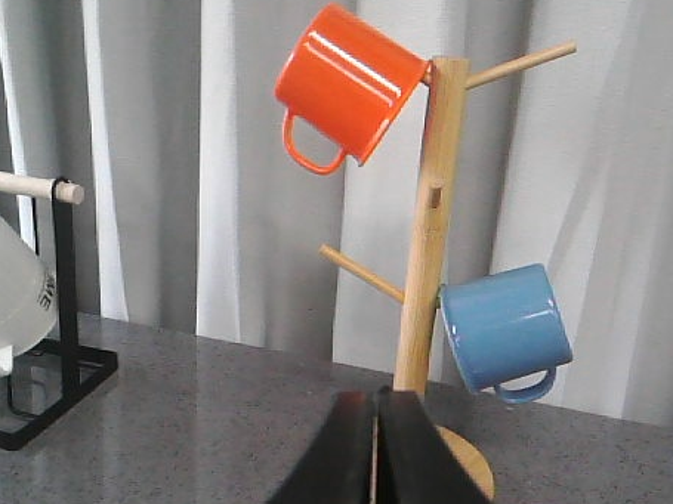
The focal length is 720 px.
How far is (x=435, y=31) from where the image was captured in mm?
540

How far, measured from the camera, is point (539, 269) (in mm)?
443

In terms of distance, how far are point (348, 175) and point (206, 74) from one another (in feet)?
0.470

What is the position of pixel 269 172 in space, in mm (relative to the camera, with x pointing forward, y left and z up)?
(640, 58, 70)

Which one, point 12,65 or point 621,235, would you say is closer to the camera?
point 621,235

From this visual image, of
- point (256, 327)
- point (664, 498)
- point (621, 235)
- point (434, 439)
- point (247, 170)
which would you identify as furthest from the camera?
point (256, 327)

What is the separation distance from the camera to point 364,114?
40.5 centimetres

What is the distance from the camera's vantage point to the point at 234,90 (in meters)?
0.612

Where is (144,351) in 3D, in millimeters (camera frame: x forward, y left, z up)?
(662, 172, -89)

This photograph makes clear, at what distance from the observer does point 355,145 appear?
420 mm

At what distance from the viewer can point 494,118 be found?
0.569m

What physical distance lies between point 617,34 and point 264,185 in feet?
1.016

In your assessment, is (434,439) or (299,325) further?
(299,325)

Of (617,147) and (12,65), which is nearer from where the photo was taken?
(617,147)

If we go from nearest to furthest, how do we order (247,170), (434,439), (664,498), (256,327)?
(434,439), (664,498), (247,170), (256,327)

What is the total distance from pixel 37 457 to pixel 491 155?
0.402 metres

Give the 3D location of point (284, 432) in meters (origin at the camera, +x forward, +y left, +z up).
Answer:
(0.552, 0.039, -0.137)

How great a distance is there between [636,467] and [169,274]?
45.3 centimetres

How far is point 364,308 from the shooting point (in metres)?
0.643

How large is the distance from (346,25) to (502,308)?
18.7 centimetres

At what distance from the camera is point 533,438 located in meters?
0.555

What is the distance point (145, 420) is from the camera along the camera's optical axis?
559 mm

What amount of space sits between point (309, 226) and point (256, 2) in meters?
0.193
